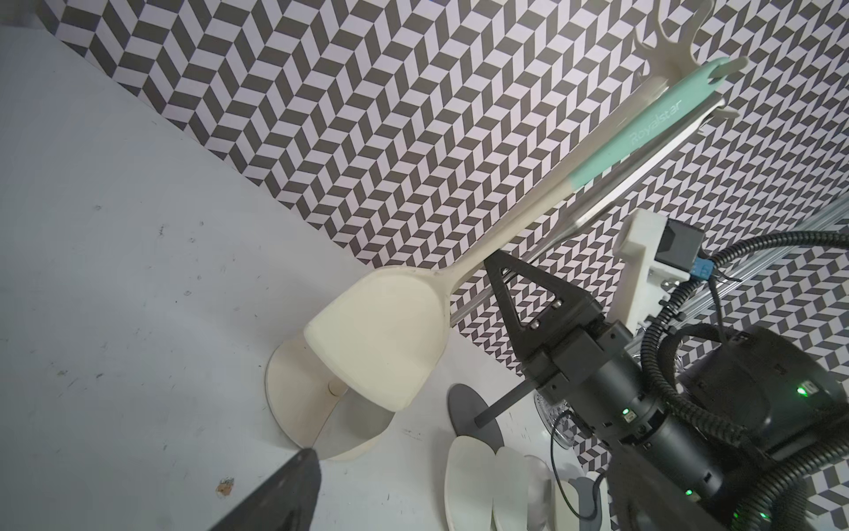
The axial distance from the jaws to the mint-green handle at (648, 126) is 13.9 cm.
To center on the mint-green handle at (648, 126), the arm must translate right.
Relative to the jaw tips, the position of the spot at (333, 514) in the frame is lower.
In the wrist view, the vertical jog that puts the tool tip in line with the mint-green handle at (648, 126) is 8.8 cm up.
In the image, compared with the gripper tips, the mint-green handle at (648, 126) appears higher.
